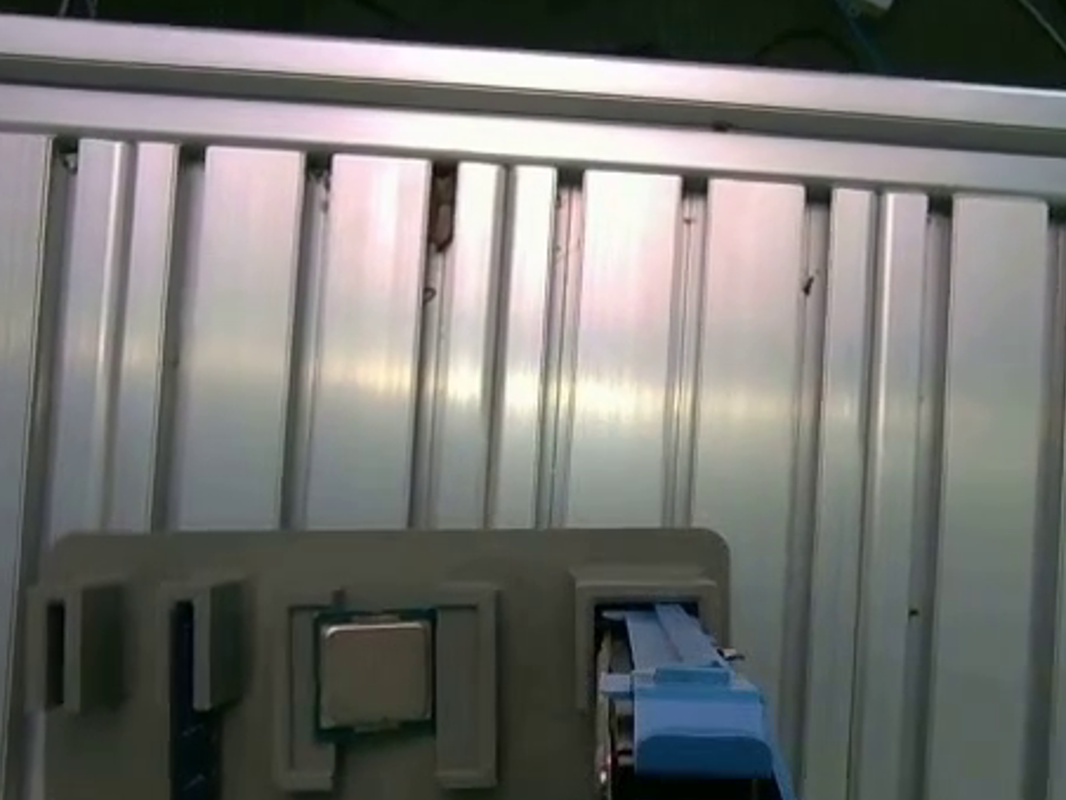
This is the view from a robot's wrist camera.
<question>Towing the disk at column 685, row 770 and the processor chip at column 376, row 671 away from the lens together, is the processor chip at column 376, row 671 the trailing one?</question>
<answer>no</answer>
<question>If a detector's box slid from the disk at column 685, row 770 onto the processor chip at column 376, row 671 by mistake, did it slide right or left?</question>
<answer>left</answer>
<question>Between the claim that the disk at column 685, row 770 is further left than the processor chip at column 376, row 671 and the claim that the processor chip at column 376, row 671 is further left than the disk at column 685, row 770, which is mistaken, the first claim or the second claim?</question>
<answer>the first claim</answer>
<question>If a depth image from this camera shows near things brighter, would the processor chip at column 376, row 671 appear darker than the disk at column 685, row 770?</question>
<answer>yes</answer>
